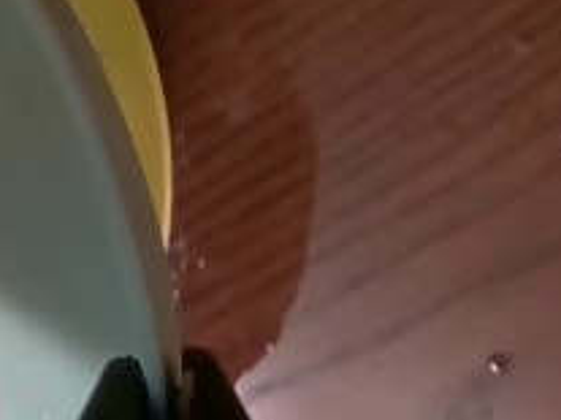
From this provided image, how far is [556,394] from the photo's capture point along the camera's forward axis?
8.37 inches

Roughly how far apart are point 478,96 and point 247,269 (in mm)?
61

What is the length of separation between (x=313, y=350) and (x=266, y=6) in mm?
77

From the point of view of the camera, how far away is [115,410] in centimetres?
7.9

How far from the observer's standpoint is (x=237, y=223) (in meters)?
0.194

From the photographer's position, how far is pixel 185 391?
0.084 m

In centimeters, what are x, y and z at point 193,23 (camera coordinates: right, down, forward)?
(-1.8, -3.9, 18.1)

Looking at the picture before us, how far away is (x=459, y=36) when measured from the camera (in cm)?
18.8

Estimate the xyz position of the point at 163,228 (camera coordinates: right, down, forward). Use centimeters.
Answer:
(-2.5, 0.4, 18.8)

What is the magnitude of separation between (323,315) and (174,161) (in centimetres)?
4.8

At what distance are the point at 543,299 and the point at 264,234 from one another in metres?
0.063

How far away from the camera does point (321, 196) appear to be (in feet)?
0.637

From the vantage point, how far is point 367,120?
19.1 centimetres

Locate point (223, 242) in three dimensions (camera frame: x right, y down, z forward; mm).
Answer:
(-13, 7, 195)

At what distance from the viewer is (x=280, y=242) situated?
7.72 inches

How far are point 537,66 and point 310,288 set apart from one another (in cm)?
6.7

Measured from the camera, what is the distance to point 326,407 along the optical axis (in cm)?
20.8
